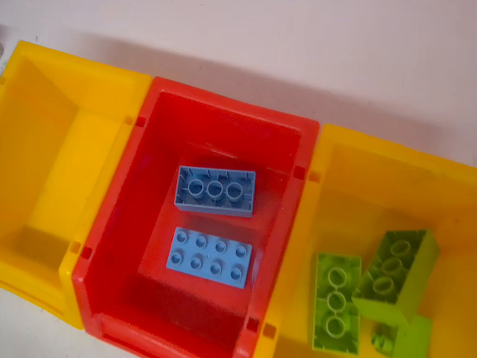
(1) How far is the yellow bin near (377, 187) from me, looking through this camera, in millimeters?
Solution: 225
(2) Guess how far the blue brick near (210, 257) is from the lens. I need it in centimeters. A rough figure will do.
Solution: 24
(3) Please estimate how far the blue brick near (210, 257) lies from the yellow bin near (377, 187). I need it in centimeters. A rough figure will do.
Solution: 13
